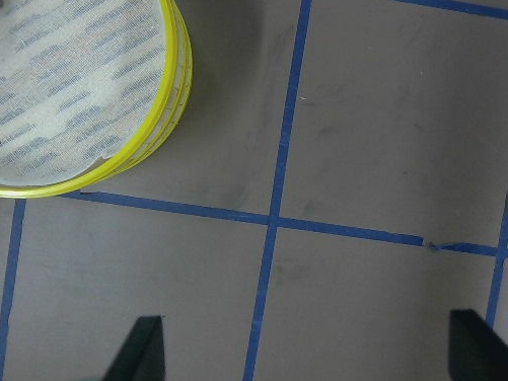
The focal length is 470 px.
<question>Which way is the steamer near (53, 60) from the gripper, left or right? Tell me briefly.</question>
<answer>The steamer near (53, 60)? left.</answer>
<question>Give the along-axis distance from the fingertip plane to the steamer near (53, 60). Use m. A rough figure will do. Tell me briefly.</question>
<answer>0.21 meters ahead.</answer>
